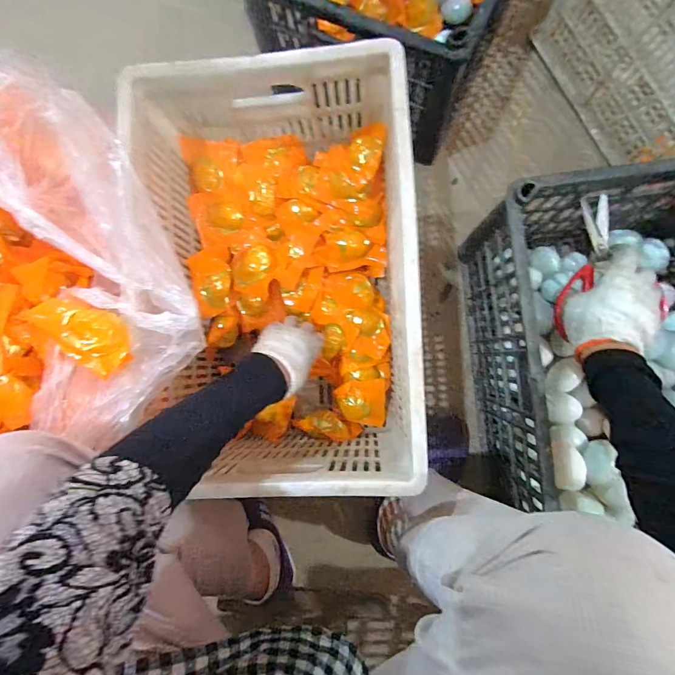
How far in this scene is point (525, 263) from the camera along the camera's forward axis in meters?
0.395

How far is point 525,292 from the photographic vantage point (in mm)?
396

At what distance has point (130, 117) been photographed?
0.415m

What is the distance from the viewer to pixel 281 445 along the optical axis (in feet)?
1.774

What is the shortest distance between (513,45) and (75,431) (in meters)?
0.865

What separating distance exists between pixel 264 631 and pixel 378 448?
239 mm

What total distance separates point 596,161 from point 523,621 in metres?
0.672

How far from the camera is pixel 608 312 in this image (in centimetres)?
40.3

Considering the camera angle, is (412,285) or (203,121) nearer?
(412,285)

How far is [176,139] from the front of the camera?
50.6 centimetres

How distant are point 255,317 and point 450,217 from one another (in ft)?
1.220

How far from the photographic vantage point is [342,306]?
0.592m

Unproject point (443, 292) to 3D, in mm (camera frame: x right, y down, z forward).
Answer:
(178, -76, 629)

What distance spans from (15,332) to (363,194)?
0.454 meters

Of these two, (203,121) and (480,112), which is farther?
(480,112)

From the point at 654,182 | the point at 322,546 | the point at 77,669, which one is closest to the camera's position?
the point at 77,669

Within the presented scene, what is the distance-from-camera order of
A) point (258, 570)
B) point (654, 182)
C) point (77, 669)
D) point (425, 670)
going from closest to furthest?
point (77, 669) → point (425, 670) → point (654, 182) → point (258, 570)

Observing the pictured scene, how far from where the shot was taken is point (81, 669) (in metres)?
0.176

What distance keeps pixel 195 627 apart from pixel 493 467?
44.9 cm

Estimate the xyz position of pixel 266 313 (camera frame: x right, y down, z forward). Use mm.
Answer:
(-109, -37, 578)

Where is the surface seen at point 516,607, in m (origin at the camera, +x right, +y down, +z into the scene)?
(0.100, 0.151, 0.210)

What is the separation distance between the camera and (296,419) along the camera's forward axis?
0.605 metres
